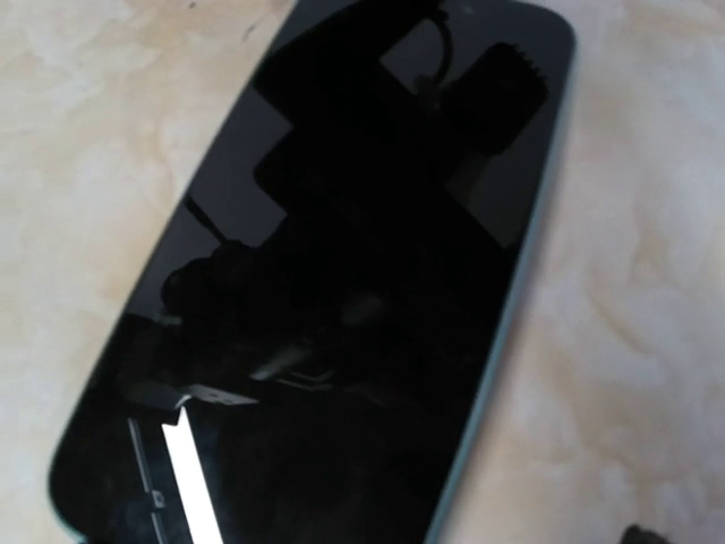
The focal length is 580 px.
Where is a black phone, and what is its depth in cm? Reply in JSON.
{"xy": [288, 390], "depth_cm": 10.4}
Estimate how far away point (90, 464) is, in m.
0.100
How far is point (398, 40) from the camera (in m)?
0.133
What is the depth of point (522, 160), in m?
0.123
